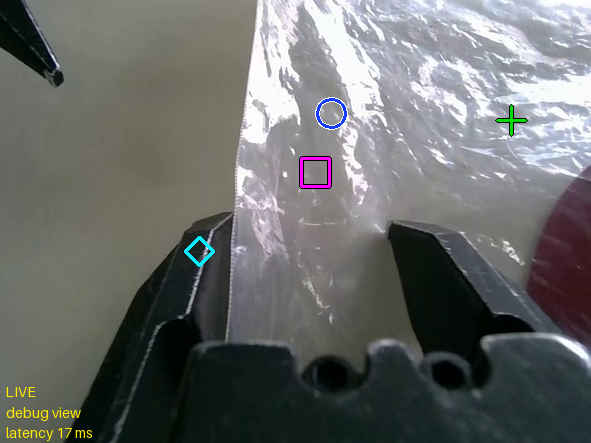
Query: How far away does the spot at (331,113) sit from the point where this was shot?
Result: about 11.5 cm
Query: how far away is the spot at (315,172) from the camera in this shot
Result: about 11.0 cm
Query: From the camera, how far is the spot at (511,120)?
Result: about 11.6 cm
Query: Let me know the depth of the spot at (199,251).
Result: about 7.3 cm
